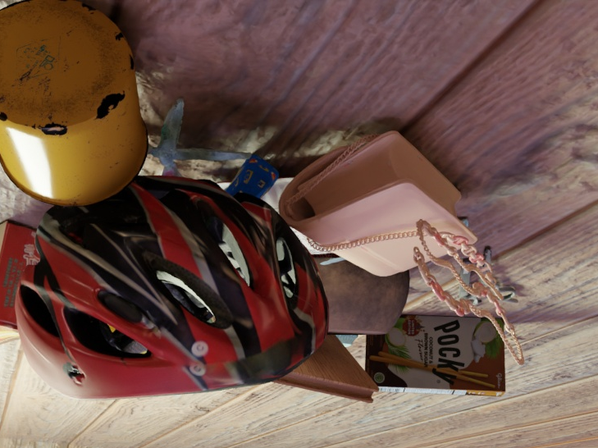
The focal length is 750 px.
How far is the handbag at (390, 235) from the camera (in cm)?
60.5
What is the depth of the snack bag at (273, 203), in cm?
71.5
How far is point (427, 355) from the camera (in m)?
1.005
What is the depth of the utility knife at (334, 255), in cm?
73.2
